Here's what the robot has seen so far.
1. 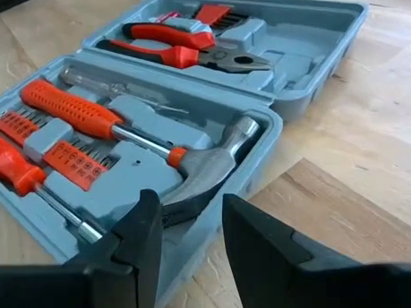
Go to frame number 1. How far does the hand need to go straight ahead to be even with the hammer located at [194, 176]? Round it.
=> about 1 inch
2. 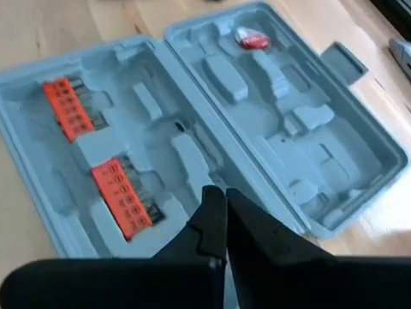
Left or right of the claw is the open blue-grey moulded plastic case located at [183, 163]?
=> left
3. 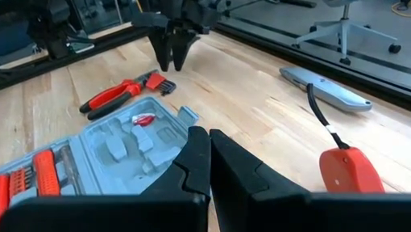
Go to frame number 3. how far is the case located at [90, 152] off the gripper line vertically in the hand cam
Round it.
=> down by 5 inches
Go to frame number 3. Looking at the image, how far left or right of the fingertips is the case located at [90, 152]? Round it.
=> left by 5 inches
